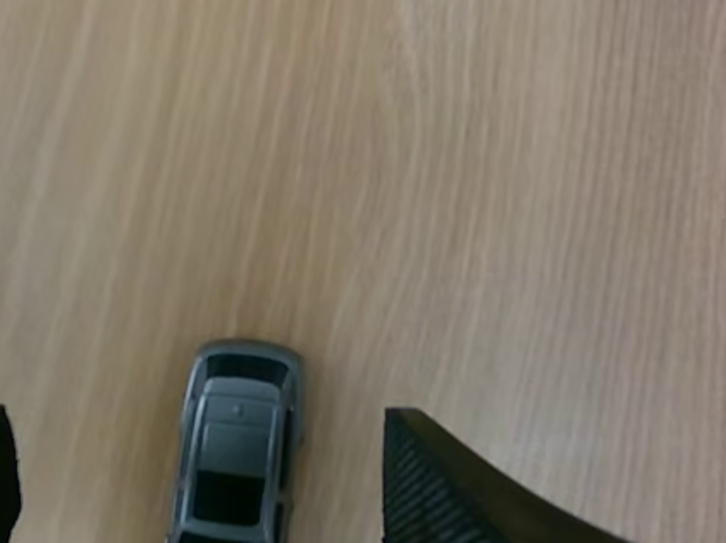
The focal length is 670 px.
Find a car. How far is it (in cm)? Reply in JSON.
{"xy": [241, 425], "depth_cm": 13.8}
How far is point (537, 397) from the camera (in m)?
0.161
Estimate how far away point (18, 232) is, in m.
0.162
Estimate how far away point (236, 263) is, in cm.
16.3
